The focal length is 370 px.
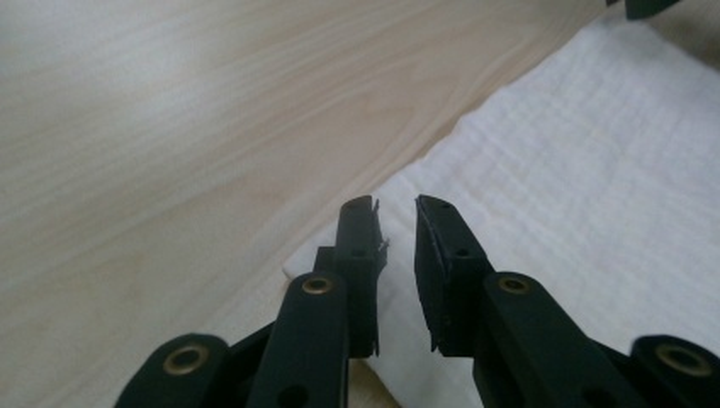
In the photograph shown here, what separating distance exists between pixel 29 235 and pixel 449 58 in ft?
0.687

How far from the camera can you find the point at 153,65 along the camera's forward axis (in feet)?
0.578

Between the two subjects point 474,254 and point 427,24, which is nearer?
point 474,254

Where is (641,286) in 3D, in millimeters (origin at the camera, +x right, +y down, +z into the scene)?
(113, 33, 147)

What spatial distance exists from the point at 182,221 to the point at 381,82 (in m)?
0.119

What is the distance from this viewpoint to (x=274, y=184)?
14.9 cm

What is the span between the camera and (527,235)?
0.500 feet

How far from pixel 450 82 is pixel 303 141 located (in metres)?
0.093

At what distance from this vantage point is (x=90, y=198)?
0.134 m

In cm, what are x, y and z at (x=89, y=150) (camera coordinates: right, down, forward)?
(-10.7, -2.1, 14.5)

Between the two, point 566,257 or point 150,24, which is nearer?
point 566,257

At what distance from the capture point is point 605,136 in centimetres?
19.5

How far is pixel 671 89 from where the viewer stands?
229mm

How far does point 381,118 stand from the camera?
0.584ft

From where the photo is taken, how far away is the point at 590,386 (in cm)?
4.4

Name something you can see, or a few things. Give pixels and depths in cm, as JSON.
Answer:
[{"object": "cloth", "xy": [576, 187], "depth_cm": 17.1}]

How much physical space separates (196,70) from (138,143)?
51 mm

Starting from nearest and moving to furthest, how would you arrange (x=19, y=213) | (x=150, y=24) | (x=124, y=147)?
(x=19, y=213) < (x=124, y=147) < (x=150, y=24)
